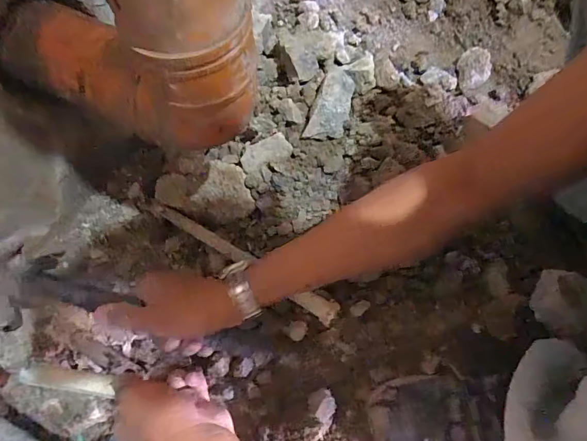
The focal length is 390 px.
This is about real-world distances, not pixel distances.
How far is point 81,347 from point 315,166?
365mm

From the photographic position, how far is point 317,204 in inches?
19.90

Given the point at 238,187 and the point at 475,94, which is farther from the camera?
the point at 475,94

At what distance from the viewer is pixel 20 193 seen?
1.374 ft

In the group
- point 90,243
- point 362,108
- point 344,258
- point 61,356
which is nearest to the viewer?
point 344,258

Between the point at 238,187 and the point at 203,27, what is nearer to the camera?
the point at 203,27

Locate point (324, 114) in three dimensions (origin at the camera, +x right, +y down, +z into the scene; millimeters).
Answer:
(43, -145, 532)

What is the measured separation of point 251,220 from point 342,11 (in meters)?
0.410

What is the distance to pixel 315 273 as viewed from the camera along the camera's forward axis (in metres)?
0.382

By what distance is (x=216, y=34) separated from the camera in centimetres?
24.0

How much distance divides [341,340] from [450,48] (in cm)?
50.8

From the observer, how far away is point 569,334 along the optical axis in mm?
447

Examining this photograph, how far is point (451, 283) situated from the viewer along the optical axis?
0.508 m

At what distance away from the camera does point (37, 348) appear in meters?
0.461

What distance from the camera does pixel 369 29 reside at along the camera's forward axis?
0.655 meters

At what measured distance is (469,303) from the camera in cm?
50.1

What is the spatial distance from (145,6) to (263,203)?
31.6 cm

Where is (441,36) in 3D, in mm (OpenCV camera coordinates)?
(248, -308, 652)

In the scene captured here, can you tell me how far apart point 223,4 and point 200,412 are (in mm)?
306

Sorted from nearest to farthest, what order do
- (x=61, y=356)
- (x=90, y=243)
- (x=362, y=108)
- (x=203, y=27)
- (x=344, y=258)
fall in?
1. (x=203, y=27)
2. (x=344, y=258)
3. (x=61, y=356)
4. (x=90, y=243)
5. (x=362, y=108)

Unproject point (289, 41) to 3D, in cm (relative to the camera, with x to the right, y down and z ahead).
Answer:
(-0.6, -26.9, 58.4)

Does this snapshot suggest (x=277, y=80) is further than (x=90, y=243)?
Yes

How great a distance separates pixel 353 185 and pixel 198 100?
0.274m
